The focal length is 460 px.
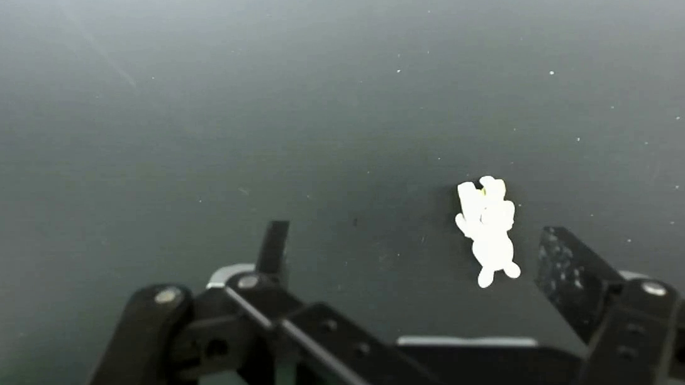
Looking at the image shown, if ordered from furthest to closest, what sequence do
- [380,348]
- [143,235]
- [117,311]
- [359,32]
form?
[117,311] > [143,235] > [359,32] > [380,348]

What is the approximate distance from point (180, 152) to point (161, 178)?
0.041 m

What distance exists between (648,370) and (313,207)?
38.4 cm

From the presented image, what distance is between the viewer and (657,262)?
16.10 inches

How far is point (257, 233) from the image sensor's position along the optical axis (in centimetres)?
48.1

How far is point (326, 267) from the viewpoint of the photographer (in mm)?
476

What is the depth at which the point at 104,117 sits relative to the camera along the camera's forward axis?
47.6 cm

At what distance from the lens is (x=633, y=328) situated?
9.4cm

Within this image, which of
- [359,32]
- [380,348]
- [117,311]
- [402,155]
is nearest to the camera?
[380,348]

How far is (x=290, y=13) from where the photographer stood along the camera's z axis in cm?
40.2

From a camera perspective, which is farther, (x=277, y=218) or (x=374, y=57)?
(x=277, y=218)

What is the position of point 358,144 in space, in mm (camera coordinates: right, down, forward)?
(14, -44, 427)

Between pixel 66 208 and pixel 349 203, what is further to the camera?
pixel 66 208

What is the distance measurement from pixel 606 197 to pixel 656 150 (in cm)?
5.2

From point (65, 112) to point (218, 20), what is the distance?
207 mm

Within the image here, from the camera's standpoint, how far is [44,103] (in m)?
0.485

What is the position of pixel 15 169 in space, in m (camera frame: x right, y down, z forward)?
(-0.378, -0.026, 0.523)

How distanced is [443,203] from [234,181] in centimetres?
20.7

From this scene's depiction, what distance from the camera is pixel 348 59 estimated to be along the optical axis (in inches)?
15.92

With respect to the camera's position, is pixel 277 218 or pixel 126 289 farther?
pixel 126 289

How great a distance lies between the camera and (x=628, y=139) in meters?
0.380

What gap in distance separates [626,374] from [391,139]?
1.140ft

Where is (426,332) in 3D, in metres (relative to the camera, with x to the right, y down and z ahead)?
(0.086, 0.144, 0.478)
